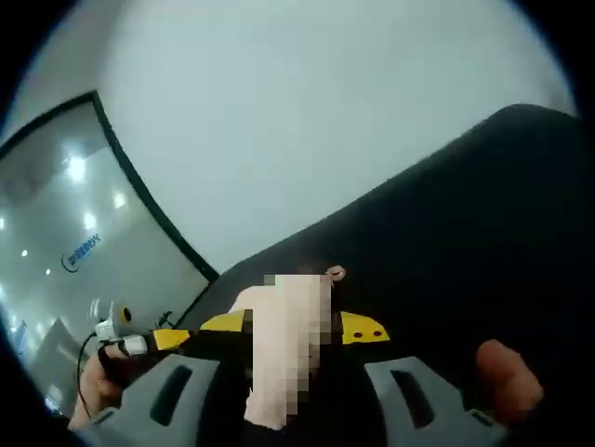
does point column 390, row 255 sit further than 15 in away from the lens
no
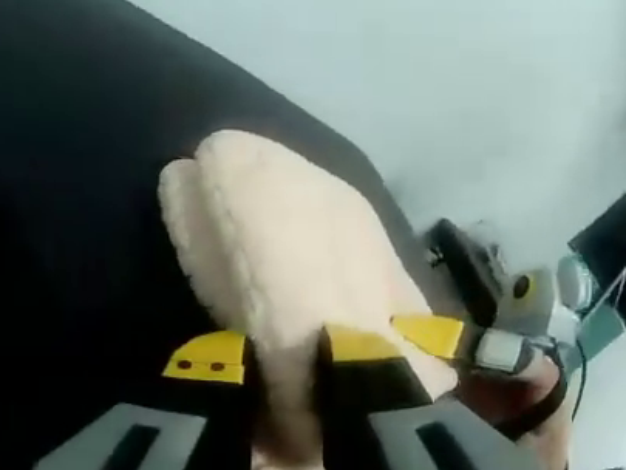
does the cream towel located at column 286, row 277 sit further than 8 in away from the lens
no
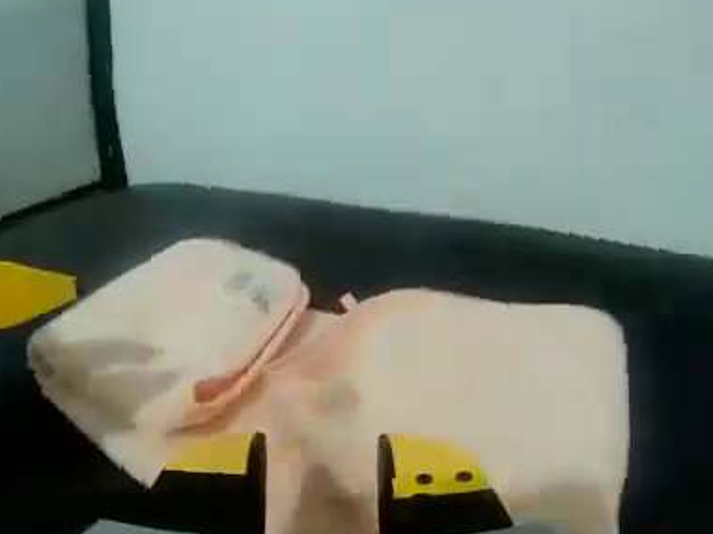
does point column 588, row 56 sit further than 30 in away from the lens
no
